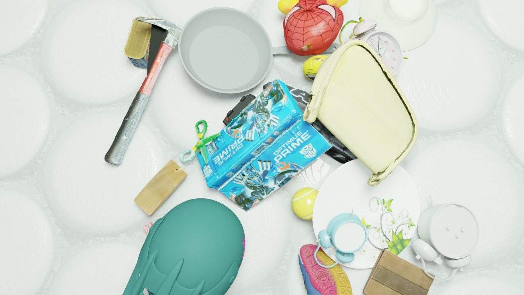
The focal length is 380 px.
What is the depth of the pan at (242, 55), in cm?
82.0
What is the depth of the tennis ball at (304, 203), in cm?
76.2
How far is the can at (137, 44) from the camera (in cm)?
82.7
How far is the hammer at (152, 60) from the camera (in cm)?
79.3
